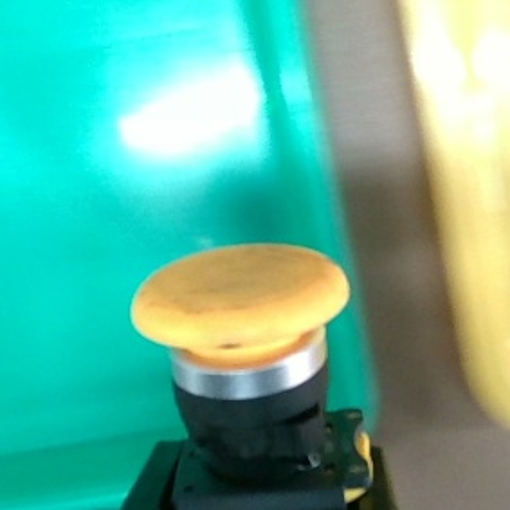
Q: how far the yellow-capped button at pixel (236, 307) from the green tray at pixel (24, 76)
(A) 0.08 metres (B) 0.40 metres (C) 0.18 metres
A: (C)
Q: Hey, how wide's the yellow-capped button at pixel (236, 307)?
(A) 0.02 metres (B) 0.04 metres
A: (B)
Q: Quick one: depth of the yellow-capped button at pixel (236, 307)?
(A) 0.12 metres (B) 0.23 metres
A: (A)
